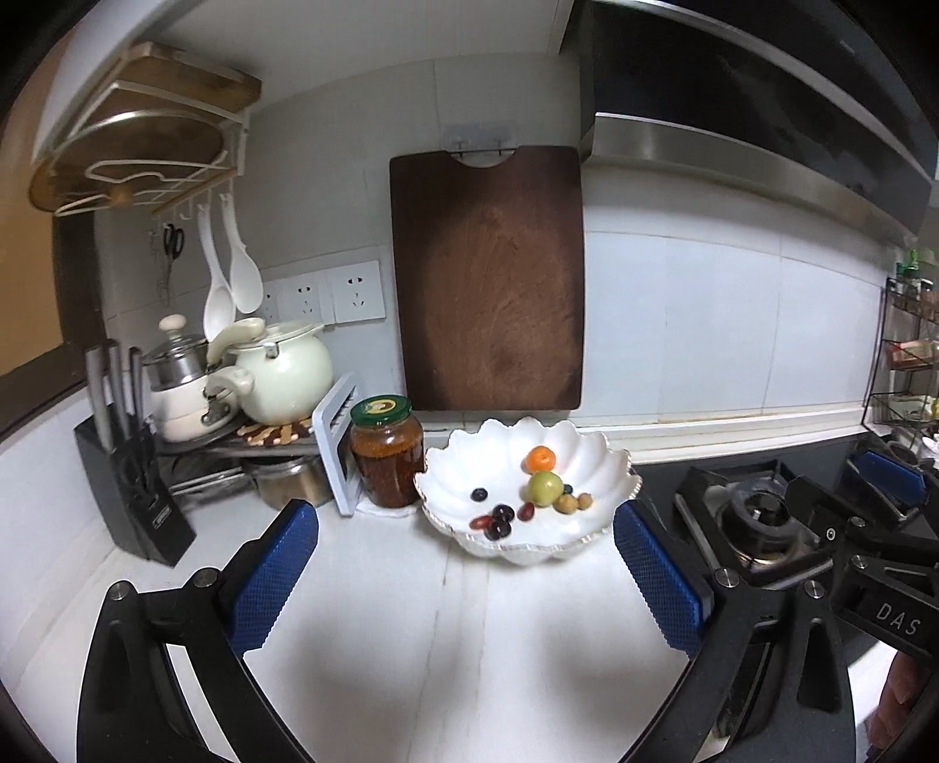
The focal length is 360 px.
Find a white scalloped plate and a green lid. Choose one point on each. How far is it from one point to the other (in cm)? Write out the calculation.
White scalloped plate: pixel (487, 456), depth ~ 54.8 cm
Green lid: pixel (382, 409), depth ~ 46.1 cm
Offset across the image ~ 15.9 cm
Depth offset = 54.8 - 46.1 = 8.7 cm
Straight-line distance = sqrt(offset across the image**2 + depth offset**2) = sqrt(15.9**2 + 8.7**2) = 18.1 cm
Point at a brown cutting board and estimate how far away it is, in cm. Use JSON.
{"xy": [487, 245], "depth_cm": 46.0}
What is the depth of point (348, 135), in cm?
42.7
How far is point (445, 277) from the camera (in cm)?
48.4
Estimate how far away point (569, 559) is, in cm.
38.2
